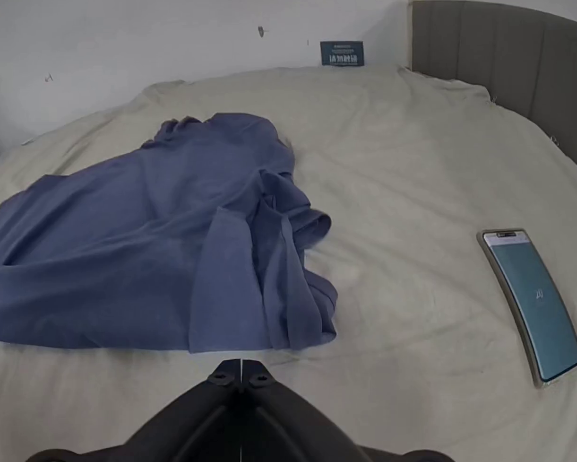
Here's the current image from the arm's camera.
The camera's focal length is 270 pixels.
Quick check: how far is point [313, 95] from point [418, 200] in centimeters? Roughly is fine. Leave out the unit.
41
Does point [313, 95] or point [218, 89] sit farther from the camera?
point [218, 89]
Find the distance between point [263, 353] and the camera. [centimeters] Roughly is fine. Leave out the unit.
17
